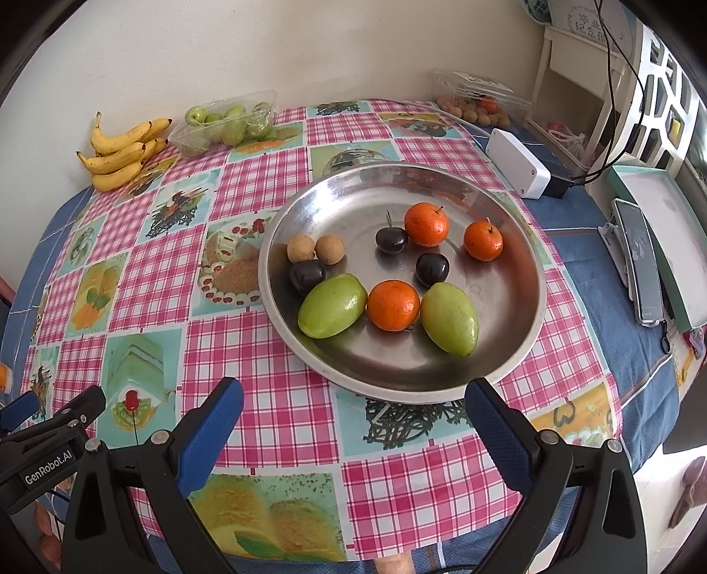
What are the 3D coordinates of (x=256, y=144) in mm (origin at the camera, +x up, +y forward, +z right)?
(252, 357, -152)

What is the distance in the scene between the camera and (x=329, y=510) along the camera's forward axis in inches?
5.49

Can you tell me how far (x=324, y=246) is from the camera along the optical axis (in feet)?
0.72

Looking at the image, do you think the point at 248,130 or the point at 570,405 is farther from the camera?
the point at 248,130

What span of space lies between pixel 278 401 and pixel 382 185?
0.23 metres

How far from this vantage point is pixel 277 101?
16.33 inches

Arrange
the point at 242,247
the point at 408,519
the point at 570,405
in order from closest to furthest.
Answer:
1. the point at 408,519
2. the point at 570,405
3. the point at 242,247

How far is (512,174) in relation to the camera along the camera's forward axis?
28.9 cm

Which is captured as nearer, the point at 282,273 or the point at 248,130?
the point at 282,273

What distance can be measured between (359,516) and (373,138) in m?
0.43

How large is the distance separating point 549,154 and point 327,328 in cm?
53.0

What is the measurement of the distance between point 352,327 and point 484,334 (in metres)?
0.11

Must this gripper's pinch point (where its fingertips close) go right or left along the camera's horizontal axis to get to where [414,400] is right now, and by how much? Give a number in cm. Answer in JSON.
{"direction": "right", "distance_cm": 3.5}

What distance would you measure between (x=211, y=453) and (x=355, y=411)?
0.12 meters

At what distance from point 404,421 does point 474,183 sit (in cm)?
23.5

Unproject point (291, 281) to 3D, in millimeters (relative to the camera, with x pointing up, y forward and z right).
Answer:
(18, 213, -48)

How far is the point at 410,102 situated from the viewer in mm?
412

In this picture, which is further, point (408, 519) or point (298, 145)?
point (298, 145)

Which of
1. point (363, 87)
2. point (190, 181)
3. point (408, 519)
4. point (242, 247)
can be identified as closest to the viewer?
point (408, 519)

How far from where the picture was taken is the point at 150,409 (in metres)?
0.17

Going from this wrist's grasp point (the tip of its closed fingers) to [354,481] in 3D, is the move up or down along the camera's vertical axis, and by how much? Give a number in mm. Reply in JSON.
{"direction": "down", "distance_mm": 81}

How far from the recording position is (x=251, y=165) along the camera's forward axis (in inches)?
12.81

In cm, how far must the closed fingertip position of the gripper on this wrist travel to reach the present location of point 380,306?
6.7

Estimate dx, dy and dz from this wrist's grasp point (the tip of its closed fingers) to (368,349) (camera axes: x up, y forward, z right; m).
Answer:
(0.002, 0.068, 0.011)

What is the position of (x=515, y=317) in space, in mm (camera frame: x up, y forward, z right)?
(-11, 193, 133)

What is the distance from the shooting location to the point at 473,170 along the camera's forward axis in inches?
12.15

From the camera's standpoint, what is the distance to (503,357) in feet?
0.54
